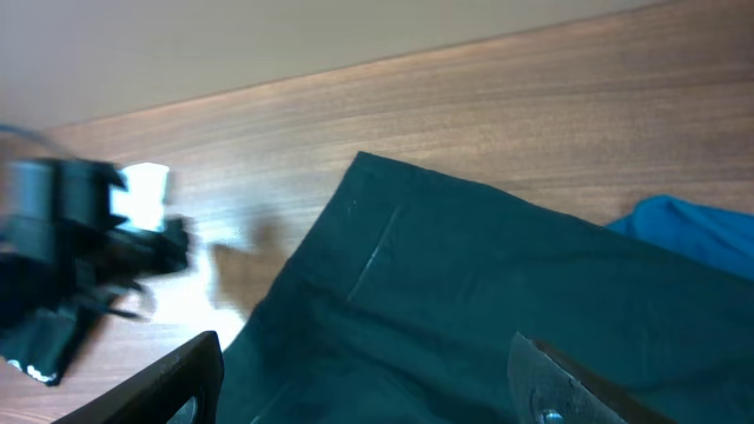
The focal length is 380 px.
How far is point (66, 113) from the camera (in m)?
0.71
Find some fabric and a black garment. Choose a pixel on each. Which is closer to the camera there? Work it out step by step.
Fabric: pixel (702, 231), depth ≈ 35.7 cm
Black garment: pixel (436, 266), depth ≈ 43.8 cm
Depths: 35.7 < 43.8
Closer: fabric
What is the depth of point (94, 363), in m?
0.52
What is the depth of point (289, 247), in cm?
50.4
